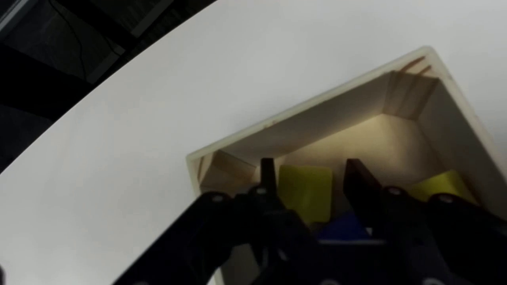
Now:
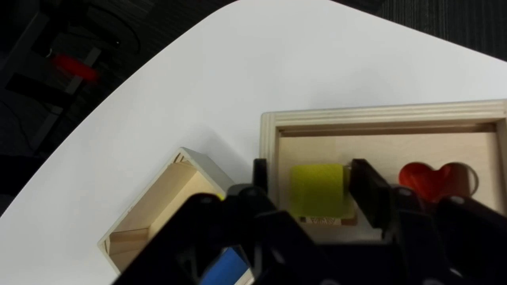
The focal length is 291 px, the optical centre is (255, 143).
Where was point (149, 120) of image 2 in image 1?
[280, 42]
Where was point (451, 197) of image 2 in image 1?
on the gripper
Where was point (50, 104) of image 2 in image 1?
[113, 43]
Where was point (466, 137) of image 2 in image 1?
out of view
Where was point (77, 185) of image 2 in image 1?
[145, 120]
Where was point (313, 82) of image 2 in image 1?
out of view
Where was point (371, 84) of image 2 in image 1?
out of view
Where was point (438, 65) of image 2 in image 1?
out of view
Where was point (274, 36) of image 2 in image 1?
out of view
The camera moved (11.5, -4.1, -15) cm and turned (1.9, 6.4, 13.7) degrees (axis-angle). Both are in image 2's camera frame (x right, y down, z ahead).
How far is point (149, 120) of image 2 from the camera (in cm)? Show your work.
Same point in image 1: (280, 42)
Lens distortion: small
Without the rotation = (280, 42) rotated by (-1.9, -6.4, -13.7) degrees = (224, 53)
Disparity in x = 224 - 149 = 75 px
Pixels from centre = 224 - 255 = -31 px
Depth = (focal length * move right - pixels from centre * move ahead) / disparity = (291 * 11.5 - (-31) * (-15)) / 75 = (3346.5 - 465) / 75 = 2881.5 / 75 = 38.4 cm
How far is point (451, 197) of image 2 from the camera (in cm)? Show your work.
Same point in image 1: it moves with the camera, so can't triangulate
Depth ~ 11.8 cm
